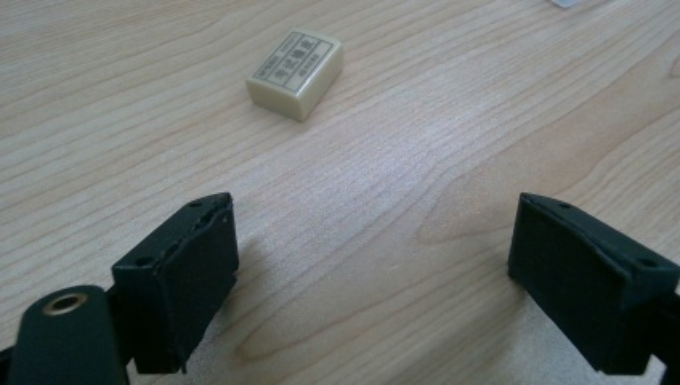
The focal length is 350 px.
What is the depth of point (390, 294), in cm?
9.8
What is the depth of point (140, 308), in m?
0.061
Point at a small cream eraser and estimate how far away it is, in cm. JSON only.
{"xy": [289, 84], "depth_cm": 11.8}
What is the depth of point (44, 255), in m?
0.103
